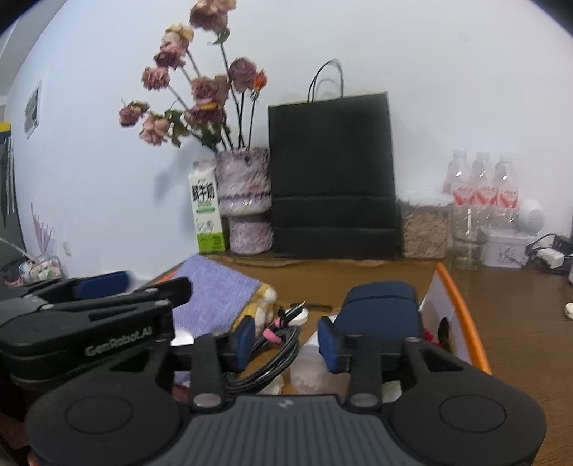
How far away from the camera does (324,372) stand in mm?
196

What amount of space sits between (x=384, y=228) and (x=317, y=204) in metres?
0.139

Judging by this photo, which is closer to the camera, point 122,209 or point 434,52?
point 434,52

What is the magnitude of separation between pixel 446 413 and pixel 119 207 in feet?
3.664

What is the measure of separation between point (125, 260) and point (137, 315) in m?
1.063

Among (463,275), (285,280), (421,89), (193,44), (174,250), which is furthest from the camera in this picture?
(174,250)

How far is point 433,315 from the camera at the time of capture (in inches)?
10.00

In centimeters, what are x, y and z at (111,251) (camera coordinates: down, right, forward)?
(-3.1, -77.7, 99.6)

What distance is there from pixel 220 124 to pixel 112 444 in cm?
58.1

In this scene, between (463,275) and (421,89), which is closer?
(463,275)

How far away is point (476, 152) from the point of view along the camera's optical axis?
0.453 metres

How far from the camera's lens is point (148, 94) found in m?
0.682

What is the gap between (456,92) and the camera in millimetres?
427

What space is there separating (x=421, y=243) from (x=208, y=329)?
428 millimetres

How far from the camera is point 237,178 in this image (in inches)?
21.54

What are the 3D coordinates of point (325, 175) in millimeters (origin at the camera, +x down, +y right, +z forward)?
(-163, 75, 501)

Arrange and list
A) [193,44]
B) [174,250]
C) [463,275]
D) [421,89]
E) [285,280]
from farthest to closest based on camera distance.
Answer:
[174,250], [193,44], [421,89], [463,275], [285,280]

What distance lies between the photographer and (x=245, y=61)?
403mm

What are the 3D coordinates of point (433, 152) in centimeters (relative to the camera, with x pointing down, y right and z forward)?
(-23.9, 32.9, 50.3)

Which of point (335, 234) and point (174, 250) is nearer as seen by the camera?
point (335, 234)

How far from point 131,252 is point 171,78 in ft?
2.201

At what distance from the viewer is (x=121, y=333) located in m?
0.094

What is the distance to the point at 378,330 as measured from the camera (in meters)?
0.166
